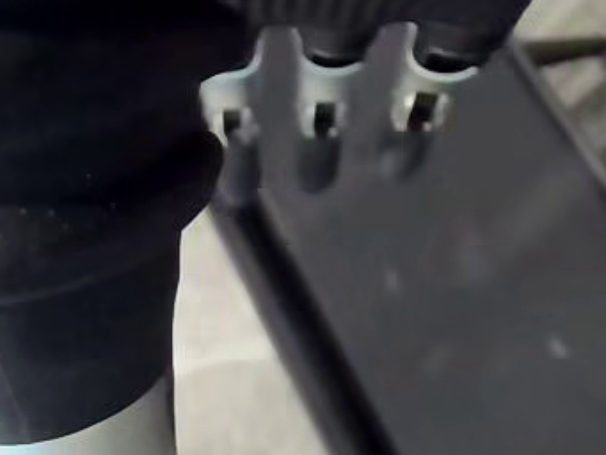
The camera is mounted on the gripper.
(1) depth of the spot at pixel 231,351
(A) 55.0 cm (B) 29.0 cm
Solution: B
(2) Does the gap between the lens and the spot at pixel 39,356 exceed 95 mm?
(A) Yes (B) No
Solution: B
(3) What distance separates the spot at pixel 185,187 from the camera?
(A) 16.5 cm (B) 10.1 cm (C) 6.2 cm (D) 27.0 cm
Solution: C
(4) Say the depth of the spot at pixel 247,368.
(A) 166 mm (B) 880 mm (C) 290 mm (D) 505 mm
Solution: C
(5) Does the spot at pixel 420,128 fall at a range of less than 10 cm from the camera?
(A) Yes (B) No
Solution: B
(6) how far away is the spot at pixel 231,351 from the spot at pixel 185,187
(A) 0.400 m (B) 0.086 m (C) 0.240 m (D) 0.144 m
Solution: C
